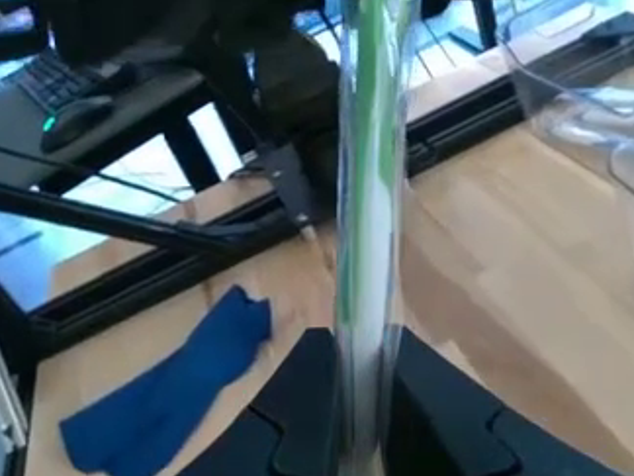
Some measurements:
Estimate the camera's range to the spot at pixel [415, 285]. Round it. 53 centimetres or so.
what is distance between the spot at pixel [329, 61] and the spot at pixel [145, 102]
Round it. It comes to 49 centimetres.
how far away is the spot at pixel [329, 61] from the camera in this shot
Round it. I'd estimate 57 centimetres.
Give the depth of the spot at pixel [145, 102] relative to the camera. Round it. It's 97 centimetres away.
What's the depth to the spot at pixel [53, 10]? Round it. Estimated at 16 centimetres.
